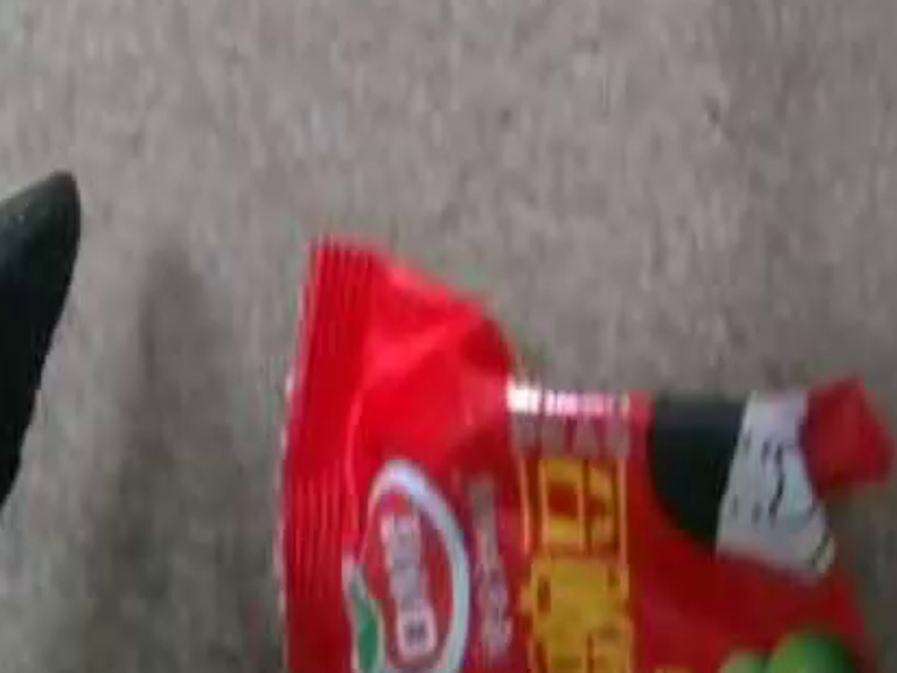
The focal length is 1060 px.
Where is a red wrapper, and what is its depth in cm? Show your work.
Location: (601, 576)
Opposite edges: (283, 483), (866, 644)
Size in pixels = √((866 - 283)² + (644 - 483)²) = 605 px
Actual size ≈ 6.2 cm
Distance = focal length × actual size / size in pixels = 1060 × 6.2 / 605 = 10.9 cm
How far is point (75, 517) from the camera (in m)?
0.125
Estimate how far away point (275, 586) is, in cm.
12.4
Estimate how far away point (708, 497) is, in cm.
10.7
